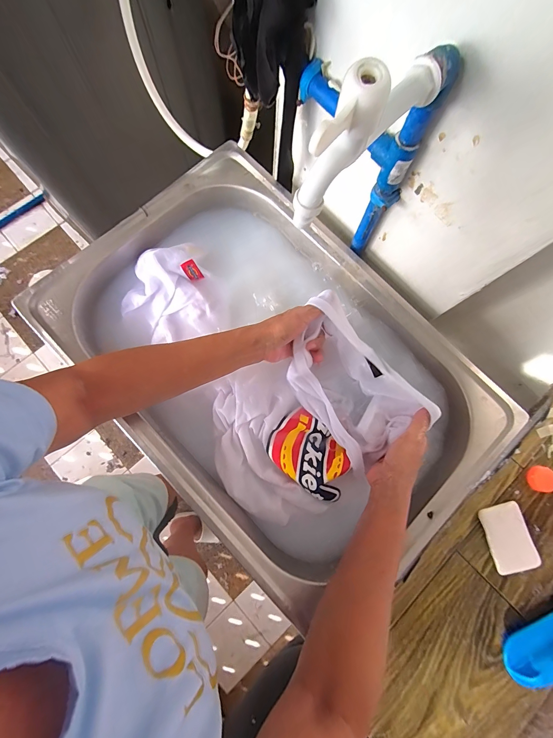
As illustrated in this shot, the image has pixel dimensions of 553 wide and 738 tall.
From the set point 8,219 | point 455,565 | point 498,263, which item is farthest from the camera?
point 8,219

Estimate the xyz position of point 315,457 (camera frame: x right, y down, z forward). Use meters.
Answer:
(0.057, 0.127, 0.453)

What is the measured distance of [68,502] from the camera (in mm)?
238

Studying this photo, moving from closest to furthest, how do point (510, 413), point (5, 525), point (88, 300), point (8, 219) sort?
point (5, 525)
point (510, 413)
point (88, 300)
point (8, 219)

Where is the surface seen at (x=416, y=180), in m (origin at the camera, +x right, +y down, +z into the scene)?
(0.152, -0.204, 0.340)

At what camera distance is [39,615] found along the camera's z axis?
0.541 feet

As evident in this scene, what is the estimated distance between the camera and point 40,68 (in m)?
0.613

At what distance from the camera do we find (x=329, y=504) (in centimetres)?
44.7

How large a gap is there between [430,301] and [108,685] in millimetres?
496

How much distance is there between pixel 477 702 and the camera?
0.358m

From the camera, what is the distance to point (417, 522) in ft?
1.308

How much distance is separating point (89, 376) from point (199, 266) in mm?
235

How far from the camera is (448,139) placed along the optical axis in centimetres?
29.0

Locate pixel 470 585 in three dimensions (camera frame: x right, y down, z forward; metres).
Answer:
(0.237, 0.264, 0.384)

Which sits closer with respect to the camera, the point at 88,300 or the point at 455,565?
the point at 455,565

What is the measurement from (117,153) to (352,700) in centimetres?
97.7

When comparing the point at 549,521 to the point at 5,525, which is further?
the point at 549,521

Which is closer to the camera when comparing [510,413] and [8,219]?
[510,413]

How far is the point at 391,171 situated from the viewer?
1.068ft

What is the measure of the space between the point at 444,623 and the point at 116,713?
37.3cm

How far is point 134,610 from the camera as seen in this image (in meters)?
0.223

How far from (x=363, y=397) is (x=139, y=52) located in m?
0.794

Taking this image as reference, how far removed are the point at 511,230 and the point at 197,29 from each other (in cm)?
90.1
